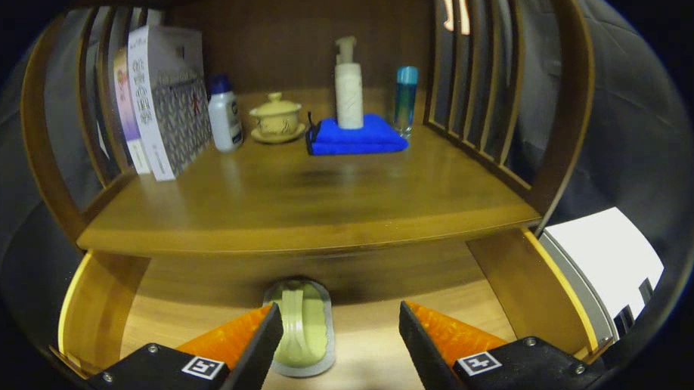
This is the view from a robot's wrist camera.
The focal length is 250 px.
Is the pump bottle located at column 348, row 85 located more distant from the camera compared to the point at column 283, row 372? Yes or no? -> Yes.
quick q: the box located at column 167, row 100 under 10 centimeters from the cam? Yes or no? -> No.
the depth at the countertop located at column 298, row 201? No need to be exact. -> Somewhere near 23 centimeters.
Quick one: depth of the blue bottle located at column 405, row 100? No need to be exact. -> 36 centimeters.
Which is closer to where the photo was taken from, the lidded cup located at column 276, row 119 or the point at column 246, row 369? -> Looks like the point at column 246, row 369.
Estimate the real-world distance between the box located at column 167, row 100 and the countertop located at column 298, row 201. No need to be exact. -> Looks like 24 centimeters.
